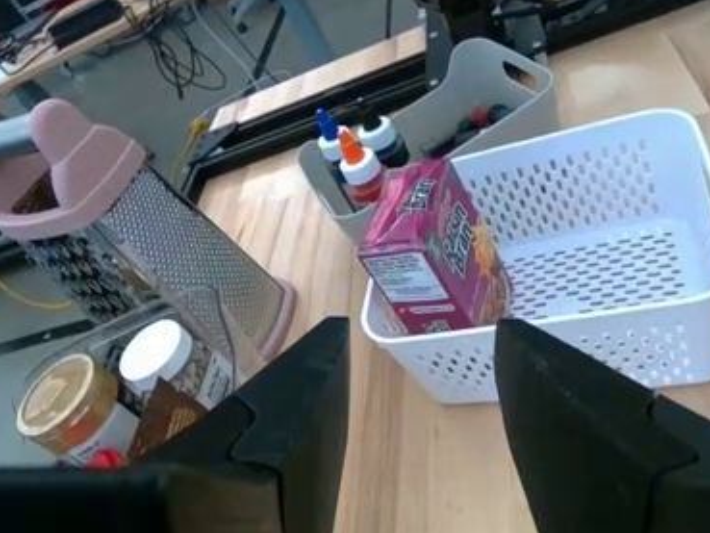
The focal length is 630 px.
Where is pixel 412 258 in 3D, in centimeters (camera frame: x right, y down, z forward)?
(3.0, -0.4, 32.6)

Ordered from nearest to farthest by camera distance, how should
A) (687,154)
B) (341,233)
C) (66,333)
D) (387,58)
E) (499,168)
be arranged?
(687,154) < (499,168) < (341,233) < (387,58) < (66,333)

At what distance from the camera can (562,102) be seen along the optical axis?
55.6 cm

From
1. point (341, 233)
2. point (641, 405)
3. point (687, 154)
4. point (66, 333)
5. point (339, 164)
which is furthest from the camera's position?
point (66, 333)

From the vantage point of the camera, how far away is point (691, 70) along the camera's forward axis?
505 millimetres

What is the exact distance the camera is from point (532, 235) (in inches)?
17.63

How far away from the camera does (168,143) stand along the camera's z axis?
2901 millimetres

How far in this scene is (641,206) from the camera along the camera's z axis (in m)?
0.410

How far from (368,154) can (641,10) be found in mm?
336

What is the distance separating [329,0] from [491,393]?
347.8cm

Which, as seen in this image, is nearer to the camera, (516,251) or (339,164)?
(516,251)

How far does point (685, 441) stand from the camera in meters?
0.063

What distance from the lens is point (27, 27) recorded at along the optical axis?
8.032ft

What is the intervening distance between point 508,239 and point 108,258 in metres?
0.280

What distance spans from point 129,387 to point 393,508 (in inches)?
7.48

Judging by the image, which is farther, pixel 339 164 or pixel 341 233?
pixel 341 233

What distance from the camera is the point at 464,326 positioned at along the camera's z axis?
35.8cm

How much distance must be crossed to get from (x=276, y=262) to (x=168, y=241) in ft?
0.516

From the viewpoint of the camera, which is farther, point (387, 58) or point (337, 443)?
point (387, 58)

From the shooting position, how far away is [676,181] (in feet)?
1.261

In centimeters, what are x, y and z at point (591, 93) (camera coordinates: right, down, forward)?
(21.2, -15.5, 54.5)

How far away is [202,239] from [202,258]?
1.5cm

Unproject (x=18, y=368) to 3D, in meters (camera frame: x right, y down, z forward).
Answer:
(-1.266, 0.382, 2.378)
